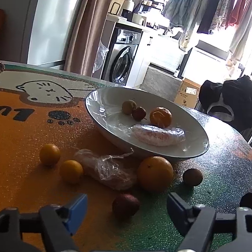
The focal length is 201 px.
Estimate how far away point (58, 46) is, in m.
0.980
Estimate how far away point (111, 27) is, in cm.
135.4
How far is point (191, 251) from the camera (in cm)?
6.1
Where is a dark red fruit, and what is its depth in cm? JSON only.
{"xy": [126, 206], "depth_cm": 18.0}
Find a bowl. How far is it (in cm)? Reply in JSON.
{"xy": [103, 96], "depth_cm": 33.5}
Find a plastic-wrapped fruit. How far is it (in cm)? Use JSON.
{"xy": [108, 170], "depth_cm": 19.8}
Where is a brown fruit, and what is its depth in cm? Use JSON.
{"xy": [193, 176], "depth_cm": 24.8}
